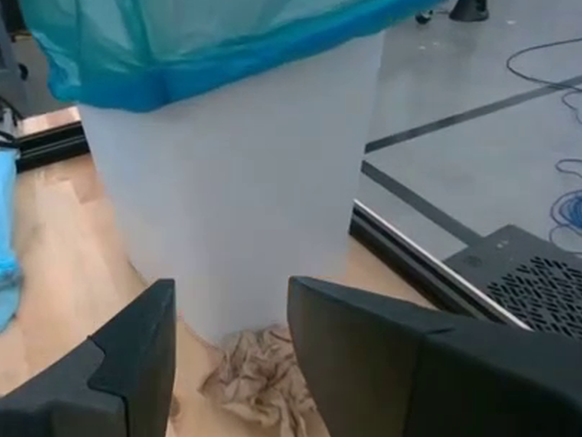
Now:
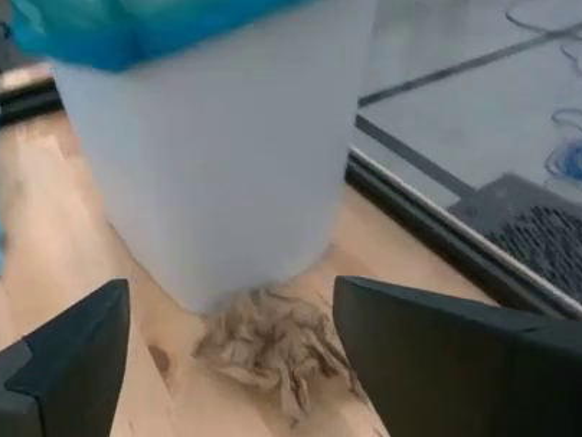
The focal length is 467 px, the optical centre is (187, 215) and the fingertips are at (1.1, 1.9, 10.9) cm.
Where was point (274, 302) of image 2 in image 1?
[277, 342]
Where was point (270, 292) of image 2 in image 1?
[274, 333]
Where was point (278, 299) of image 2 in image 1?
[281, 340]
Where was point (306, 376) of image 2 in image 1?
[305, 414]
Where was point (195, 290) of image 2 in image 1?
[209, 324]
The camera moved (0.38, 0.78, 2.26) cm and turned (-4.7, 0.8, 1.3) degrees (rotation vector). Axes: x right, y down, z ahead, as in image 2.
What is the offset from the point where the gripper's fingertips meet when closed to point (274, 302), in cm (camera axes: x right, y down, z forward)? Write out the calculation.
In image 1: (277, 342)
Lens distortion: small
Without the rotation = (277, 342) rotated by (4.7, -0.8, -1.3) degrees = (271, 299)
Parallax in x = 271 − 274 = -3 px, too small to triangulate
Depth by eye ≈ 33.2 cm
Right of the camera = (x − centre x) × depth / focal length = (274 − 187) × 33.2 / 467 = 6.2 cm
Down from the camera = (y − centre y) × depth / focal length = (302 − 215) × 33.2 / 467 = 6.2 cm
From the fingertips = (right, down, depth) − fingertips = (6.2, 6.2, 33.2) − (1.1, 1.9, 10.9) = (5.1, 4.3, 22.3) cm
Would the fingertips close on that exact spot? no
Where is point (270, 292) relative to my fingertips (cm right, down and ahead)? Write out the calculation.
In image 1: (274, 333)
Lens distortion: small
Without the rotation = (274, 333) rotated by (4.7, -0.8, -1.3) degrees = (268, 291)
Parallax in x = 268 − 270 = -2 px, too small to triangulate
Depth by eye ≈ 33.9 cm
Right of the camera = (x − centre x) × depth / focal length = (270 − 187) × 33.9 / 467 = 6.0 cm
Down from the camera = (y − centre y) × depth / focal length = (292 − 215) × 33.9 / 467 = 5.6 cm
From the fingertips = (right, down, depth) − fingertips = (6.0, 5.6, 33.9) − (1.1, 1.9, 10.9) = (4.9, 3.7, 23.0) cm
Would the fingertips close on that exact spot? no
